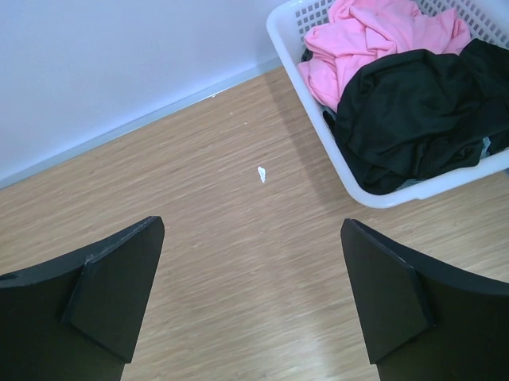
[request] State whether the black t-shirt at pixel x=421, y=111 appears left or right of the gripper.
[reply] Right.
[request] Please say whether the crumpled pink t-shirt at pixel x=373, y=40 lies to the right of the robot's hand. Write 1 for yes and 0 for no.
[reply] 1
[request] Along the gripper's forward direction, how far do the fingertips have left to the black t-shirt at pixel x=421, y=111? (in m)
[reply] About 0.219 metres.
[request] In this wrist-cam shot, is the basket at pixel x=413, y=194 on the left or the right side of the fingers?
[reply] Right.
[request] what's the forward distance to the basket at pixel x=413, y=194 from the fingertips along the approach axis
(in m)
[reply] About 0.119 metres.
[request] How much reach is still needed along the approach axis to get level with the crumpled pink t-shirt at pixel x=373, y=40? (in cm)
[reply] About 33.7 centimetres.
